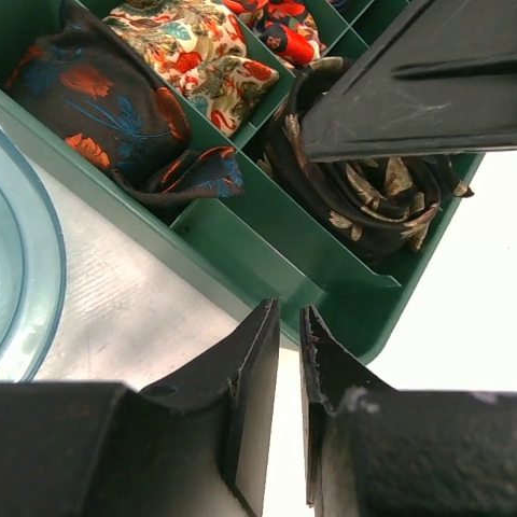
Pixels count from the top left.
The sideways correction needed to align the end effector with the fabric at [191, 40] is 5.3 centimetres left.
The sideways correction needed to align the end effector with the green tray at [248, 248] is 3.2 centimetres left.
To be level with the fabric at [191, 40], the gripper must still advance 13.6 centimetres.
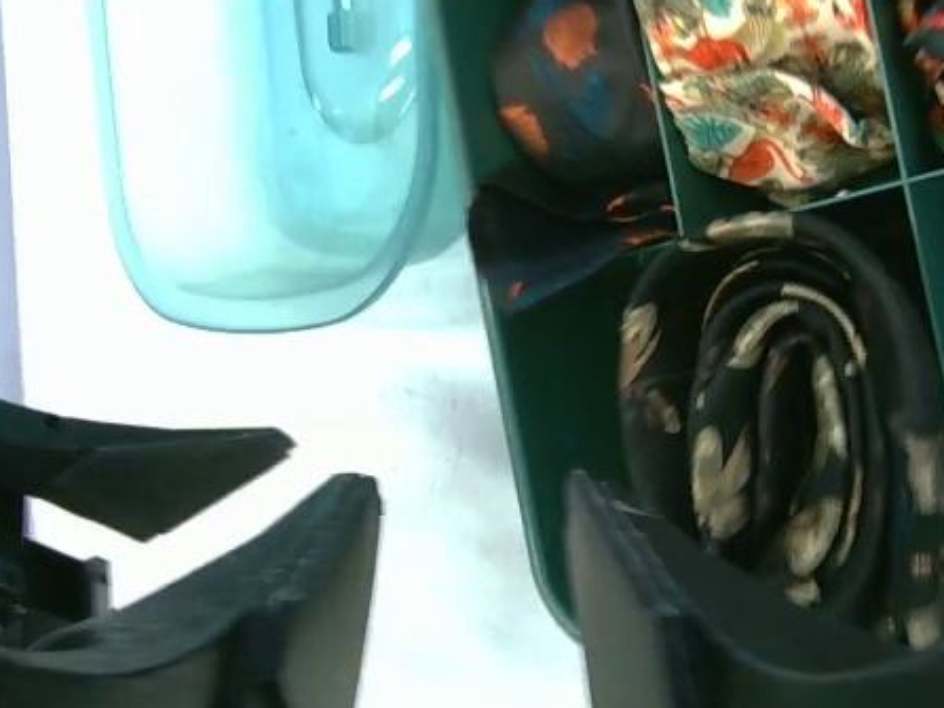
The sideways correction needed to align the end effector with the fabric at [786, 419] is 7.4 centimetres right.
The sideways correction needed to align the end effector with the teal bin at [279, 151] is 10.6 centimetres left.
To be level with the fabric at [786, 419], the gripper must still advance 2.7 centimetres.
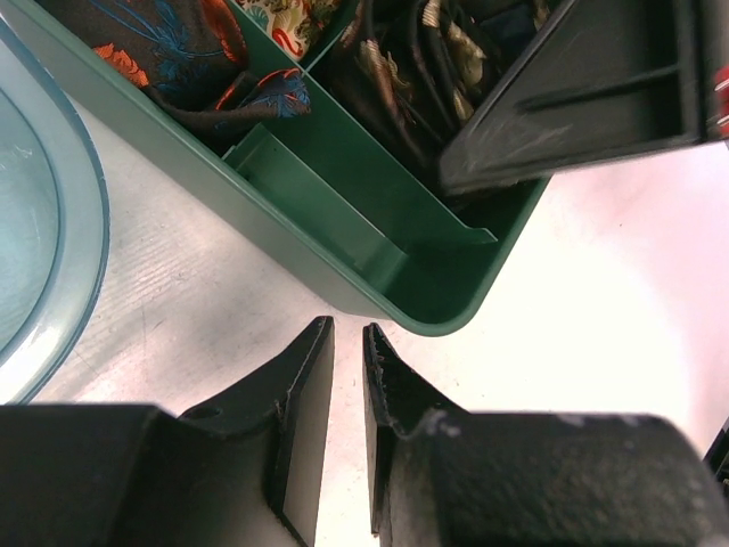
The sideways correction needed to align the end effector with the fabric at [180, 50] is 6.8 centimetres left.
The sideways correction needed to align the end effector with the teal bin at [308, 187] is 2.7 centimetres left.
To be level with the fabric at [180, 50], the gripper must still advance 9.7 centimetres.
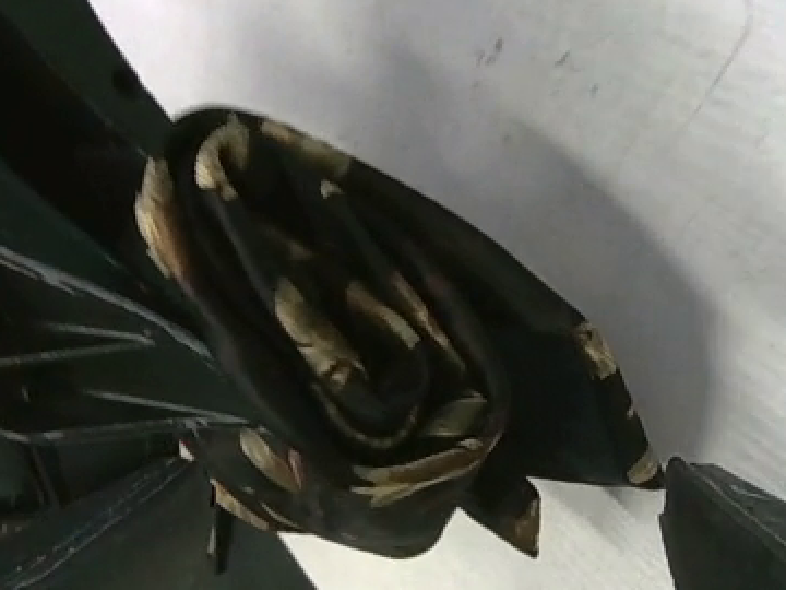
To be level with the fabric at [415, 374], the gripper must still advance 1.6 centimetres.
